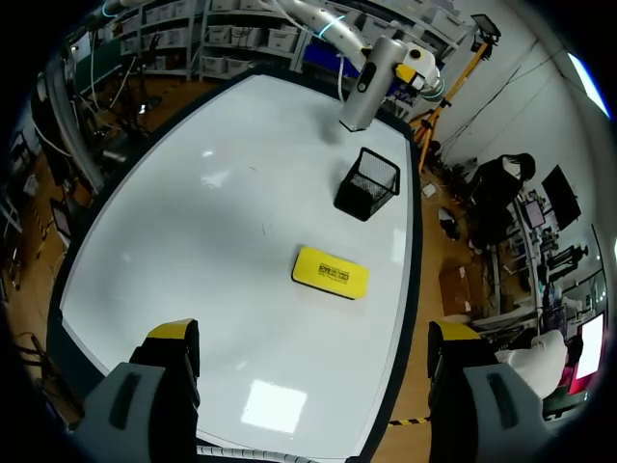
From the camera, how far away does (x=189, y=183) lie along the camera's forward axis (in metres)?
0.30

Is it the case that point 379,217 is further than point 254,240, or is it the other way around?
point 379,217

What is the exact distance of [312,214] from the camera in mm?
345

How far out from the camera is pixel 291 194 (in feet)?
1.15

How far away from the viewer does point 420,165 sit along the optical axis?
4.998ft

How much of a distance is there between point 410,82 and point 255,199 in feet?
1.06

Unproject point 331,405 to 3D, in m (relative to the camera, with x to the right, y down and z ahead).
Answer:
(0.026, 0.246, 0.219)

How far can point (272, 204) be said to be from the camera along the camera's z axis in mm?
331

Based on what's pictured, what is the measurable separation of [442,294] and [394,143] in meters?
1.34

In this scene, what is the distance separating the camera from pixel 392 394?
247 millimetres

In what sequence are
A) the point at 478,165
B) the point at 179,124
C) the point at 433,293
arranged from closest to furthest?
1. the point at 179,124
2. the point at 433,293
3. the point at 478,165

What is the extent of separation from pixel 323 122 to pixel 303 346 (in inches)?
19.93

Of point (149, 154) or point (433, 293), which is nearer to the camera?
point (149, 154)

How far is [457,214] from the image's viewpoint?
187.7 centimetres

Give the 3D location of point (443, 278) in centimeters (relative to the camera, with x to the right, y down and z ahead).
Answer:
(102.9, 33.3, 134.2)

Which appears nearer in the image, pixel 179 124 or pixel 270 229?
pixel 270 229

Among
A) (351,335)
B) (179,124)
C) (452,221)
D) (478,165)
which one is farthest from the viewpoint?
(478,165)

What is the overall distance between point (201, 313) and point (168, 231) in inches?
5.37

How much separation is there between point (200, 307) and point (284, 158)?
307 millimetres

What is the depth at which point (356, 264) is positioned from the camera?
299 millimetres

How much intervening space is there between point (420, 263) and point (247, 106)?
55.7cm

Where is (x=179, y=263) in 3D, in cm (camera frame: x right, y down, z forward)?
(-19.2, 4.0, 24.5)

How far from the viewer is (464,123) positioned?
5.386ft
